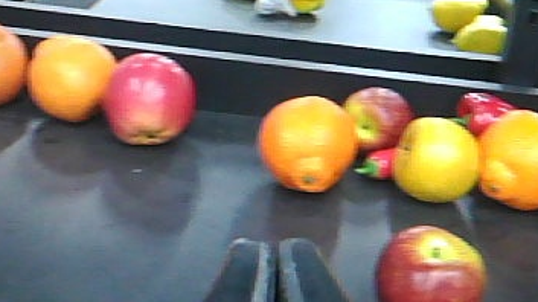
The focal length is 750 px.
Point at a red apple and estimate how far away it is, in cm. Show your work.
Pixel: (148, 98)
Edge pixels: (148, 52), (148, 144)
Apparent size = 144 - 52 = 92 px
Physical size ≈ 9.7 cm
Distance = focal length * physical size / apparent size = 750 * 9.7 / 92 = 79.1 cm
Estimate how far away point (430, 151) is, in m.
0.707
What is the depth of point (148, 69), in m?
0.784
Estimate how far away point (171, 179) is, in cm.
75.0
